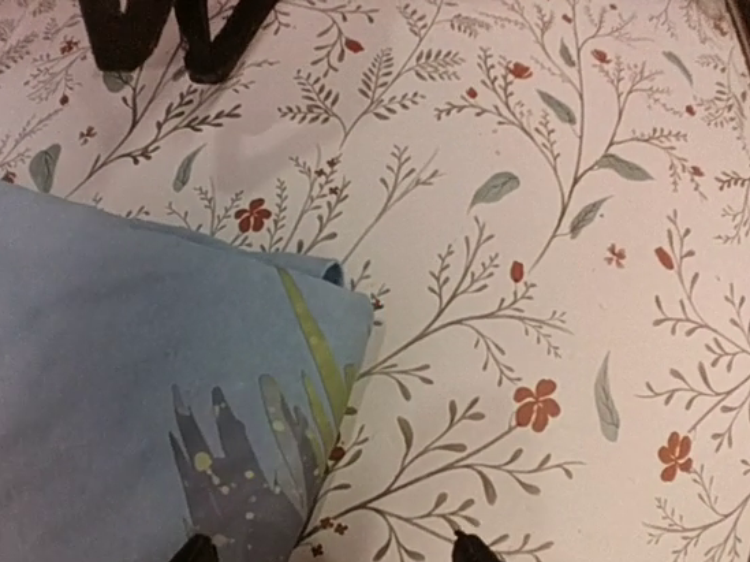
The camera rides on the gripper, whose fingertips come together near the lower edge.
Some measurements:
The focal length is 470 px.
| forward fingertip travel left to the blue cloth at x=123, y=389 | 5 centimeters |
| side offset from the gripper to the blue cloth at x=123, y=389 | left by 6 centimeters |
